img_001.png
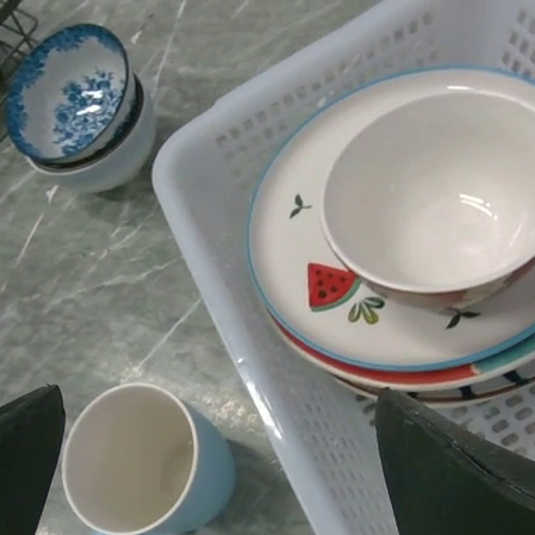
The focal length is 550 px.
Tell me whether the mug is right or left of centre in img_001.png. left
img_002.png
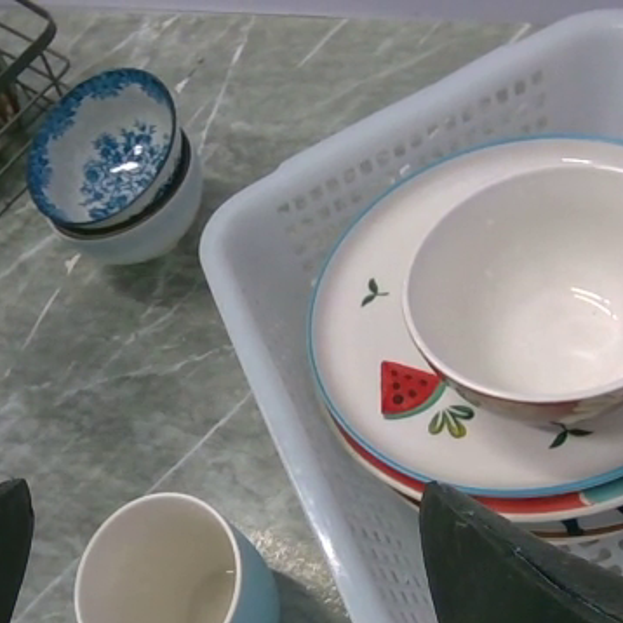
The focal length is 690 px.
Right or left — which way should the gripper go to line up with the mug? left
